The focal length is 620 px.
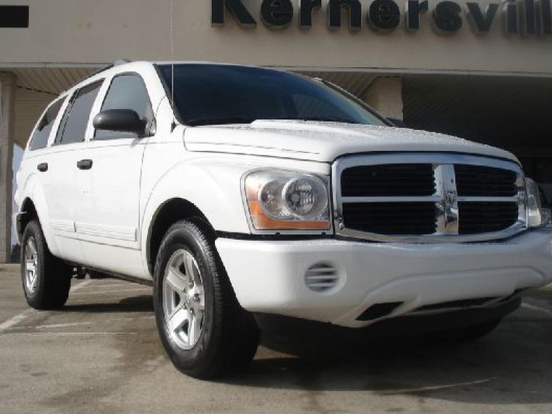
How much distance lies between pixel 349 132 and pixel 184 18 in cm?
900

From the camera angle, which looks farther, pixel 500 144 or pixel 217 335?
pixel 500 144

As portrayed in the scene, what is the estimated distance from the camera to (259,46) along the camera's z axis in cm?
1152

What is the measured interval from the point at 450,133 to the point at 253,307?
56.4 ft

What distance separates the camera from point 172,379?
10.9 feet

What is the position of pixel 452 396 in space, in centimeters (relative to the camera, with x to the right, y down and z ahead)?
(85, 92, 299)

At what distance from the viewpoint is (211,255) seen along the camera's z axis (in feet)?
10.1

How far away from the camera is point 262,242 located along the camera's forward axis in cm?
284

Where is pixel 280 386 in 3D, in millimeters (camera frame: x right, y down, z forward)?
(24, 919, 3180)

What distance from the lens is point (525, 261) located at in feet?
10.8

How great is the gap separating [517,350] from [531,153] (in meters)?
19.0

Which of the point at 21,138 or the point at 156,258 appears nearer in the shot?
the point at 156,258

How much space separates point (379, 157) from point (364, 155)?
0.08m

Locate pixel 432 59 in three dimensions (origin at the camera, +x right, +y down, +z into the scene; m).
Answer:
(2.95, -2.80, 11.75)

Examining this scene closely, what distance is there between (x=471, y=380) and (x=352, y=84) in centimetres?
1014

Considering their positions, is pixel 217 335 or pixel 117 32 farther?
pixel 117 32

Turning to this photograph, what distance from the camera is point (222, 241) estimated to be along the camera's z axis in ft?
9.79

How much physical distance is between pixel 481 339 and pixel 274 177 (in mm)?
2273

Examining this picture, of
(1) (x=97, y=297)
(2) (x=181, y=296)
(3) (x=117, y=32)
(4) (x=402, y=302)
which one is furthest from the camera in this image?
(3) (x=117, y=32)

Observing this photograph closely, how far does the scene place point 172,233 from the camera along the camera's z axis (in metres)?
3.38

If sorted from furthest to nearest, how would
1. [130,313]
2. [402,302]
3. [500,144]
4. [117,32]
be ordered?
[500,144] > [117,32] > [130,313] > [402,302]

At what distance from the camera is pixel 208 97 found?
4.06 meters

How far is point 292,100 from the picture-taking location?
14.2ft
